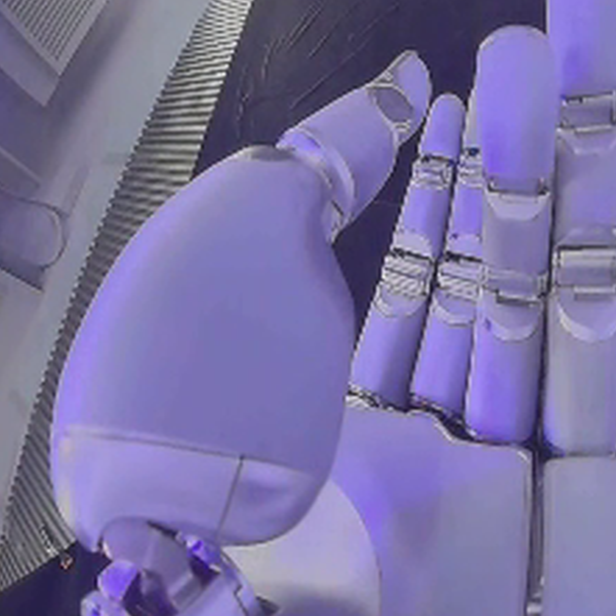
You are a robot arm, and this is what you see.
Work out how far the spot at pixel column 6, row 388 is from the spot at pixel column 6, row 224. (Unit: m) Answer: About 0.521 m
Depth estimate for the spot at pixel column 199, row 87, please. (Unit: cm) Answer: About 116.0 cm
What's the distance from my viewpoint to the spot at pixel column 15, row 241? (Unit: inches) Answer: About 50.8 in
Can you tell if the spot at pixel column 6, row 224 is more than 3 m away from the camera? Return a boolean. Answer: False
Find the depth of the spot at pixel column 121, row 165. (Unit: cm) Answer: About 128.1 cm
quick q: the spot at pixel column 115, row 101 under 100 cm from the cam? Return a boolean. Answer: False
